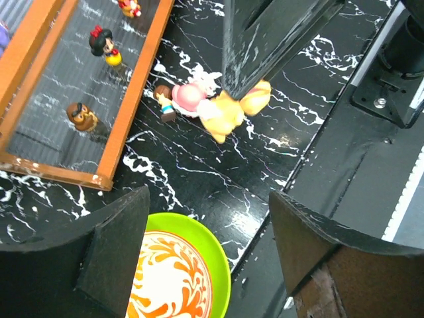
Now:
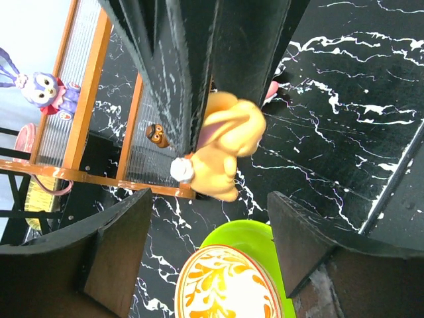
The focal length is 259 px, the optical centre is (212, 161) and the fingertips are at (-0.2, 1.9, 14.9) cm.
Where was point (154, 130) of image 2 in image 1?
[80, 110]
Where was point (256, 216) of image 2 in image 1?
[177, 211]
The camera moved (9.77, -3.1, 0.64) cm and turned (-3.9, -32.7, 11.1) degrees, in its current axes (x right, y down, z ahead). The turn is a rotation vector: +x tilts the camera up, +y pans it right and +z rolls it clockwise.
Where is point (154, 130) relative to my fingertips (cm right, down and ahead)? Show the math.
In image 1: (80, 110)
Lens distortion: small
With the camera's turn undone = (80, 110) rotated by (3.9, 32.7, -11.1) degrees = (228, 108)
Disparity in x = 228 - 154 = 74 px
Pixels from centre = 228 - 212 = 16 px
Depth = (focal length * move right - pixels from centre * move ahead) / disparity = (259 * 9.77 - 16 * 0.64) / 74 = (2530.43 - 10.24) / 74 = 2520.19 / 74 = 34.1 cm
Right of the camera = (x - centre x) * depth / focal length = (154 - 212) * 34.1 / 259 = -7.6 cm
Down from the camera = (y - centre y) * depth / focal length = (130 - 161) * 34.1 / 259 = -4.1 cm
From the fingertips = (right, down, depth) - fingertips = (-7.6, -4.1, 34.1) - (-0.2, 1.9, 14.9) = (-7.4, -6.0, 19.2) cm
If I closed now, would that point be between the fingertips? no
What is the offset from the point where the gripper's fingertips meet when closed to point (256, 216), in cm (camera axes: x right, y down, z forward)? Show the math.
In image 1: (177, 211)
Lens distortion: small
With the camera's turn undone = (177, 211) rotated by (3.9, 32.7, -11.1) degrees = (341, 187)
Disparity in x = 341 - 256 = 85 px
Pixels from centre = 341 - 212 = 129 px
Depth = (focal length * move right - pixels from centre * move ahead) / disparity = (259 * 9.77 - 129 * 0.64) / 85 = (2530.43 - 82.56) / 85 = 2447.87 / 85 = 28.8 cm
Right of the camera = (x - centre x) * depth / focal length = (256 - 212) * 28.8 / 259 = 4.9 cm
Down from the camera = (y - centre y) * depth / focal length = (216 - 161) * 28.8 / 259 = 6.1 cm
From the fingertips = (right, down, depth) - fingertips = (4.9, 6.1, 28.8) - (-0.2, 1.9, 14.9) = (5.1, 4.2, 13.9) cm
If I closed now, would that point be between the fingertips? no
